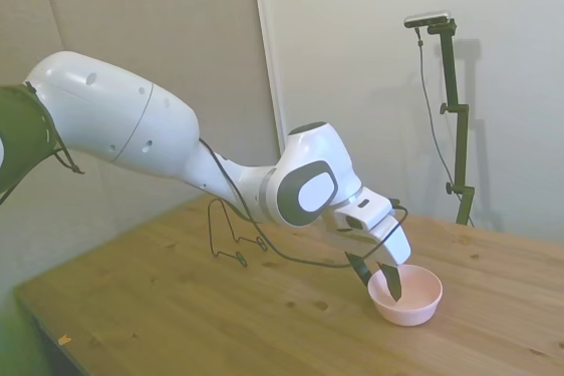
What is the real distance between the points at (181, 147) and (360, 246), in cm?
36.4
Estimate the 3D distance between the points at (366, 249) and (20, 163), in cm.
50.4
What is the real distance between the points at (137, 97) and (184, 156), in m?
0.09
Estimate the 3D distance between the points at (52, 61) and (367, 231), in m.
0.47
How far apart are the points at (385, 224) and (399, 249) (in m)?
0.04
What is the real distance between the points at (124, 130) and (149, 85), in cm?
6.3
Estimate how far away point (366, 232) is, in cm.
61.7
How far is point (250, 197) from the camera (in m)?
0.62
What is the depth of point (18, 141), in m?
0.34
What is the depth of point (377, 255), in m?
0.64
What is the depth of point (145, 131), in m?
0.44
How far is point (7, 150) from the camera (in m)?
0.33
